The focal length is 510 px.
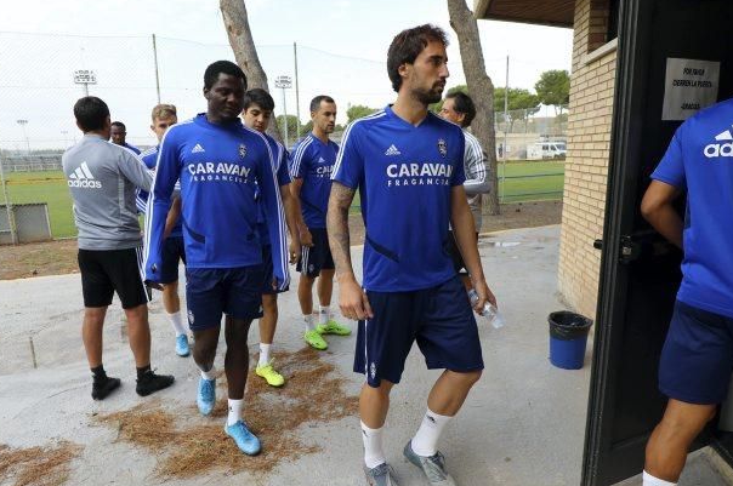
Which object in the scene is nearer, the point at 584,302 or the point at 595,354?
the point at 595,354

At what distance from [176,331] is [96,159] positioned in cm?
174

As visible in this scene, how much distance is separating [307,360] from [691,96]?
3131 mm

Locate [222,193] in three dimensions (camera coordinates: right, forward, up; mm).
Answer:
(-774, 2825, 268)

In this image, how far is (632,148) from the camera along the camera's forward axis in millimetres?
2034

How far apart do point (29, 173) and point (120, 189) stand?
2228 cm

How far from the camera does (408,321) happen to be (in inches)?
90.9

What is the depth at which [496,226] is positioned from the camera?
1068 centimetres

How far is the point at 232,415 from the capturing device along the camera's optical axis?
298 centimetres

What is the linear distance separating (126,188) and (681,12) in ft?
10.6

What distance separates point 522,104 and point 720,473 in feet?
207

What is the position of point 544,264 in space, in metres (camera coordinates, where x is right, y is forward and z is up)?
(2.46, 6.98, -0.30)

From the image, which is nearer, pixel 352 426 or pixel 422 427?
pixel 422 427

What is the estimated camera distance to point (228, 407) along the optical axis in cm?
317

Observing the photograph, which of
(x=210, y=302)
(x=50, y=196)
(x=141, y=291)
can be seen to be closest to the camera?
(x=210, y=302)

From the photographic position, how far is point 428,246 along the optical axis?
2257 millimetres

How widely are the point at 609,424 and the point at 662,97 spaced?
1.46 m

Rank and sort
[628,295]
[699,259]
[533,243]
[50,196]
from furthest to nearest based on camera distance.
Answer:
[50,196] > [533,243] > [628,295] > [699,259]

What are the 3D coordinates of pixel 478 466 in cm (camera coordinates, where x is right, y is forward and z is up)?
(60, 266, -118)

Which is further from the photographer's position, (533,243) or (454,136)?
(533,243)

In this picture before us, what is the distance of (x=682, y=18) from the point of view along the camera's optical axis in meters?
2.07

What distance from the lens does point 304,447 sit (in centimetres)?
289

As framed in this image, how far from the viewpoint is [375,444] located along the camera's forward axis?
2.46 m
